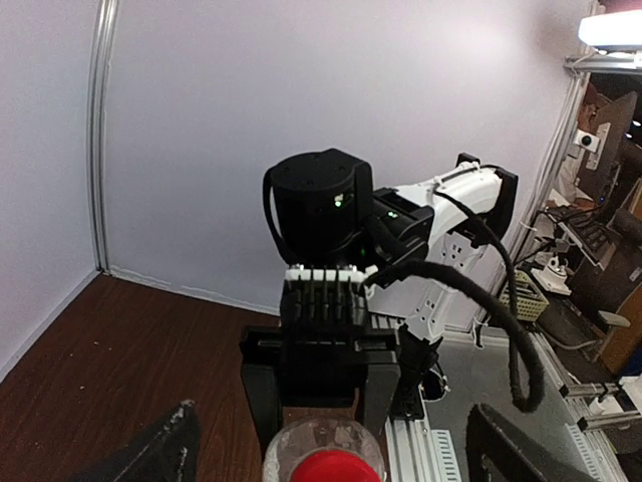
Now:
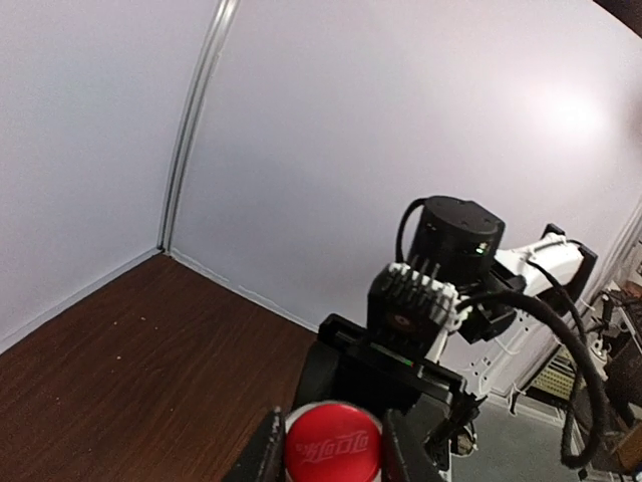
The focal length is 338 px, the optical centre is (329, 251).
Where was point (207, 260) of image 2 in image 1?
[145, 268]
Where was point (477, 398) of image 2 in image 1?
[431, 342]
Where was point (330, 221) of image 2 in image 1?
[250, 201]
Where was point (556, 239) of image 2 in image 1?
[468, 166]
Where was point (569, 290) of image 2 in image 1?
[493, 217]
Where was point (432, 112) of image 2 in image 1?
[327, 71]
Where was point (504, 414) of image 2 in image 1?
[470, 349]
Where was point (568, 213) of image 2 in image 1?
[487, 141]
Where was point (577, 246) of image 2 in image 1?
[493, 170]
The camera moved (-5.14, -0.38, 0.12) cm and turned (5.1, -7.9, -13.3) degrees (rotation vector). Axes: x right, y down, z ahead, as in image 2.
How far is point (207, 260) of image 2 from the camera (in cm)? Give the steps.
In image 1: (145, 268)
Lens distortion: too large to triangulate
Estimated depth ~ 83.6 cm
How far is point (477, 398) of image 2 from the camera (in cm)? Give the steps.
In image 1: (431, 342)
Lens distortion: too large to triangulate
Estimated depth ~ 49.9 cm
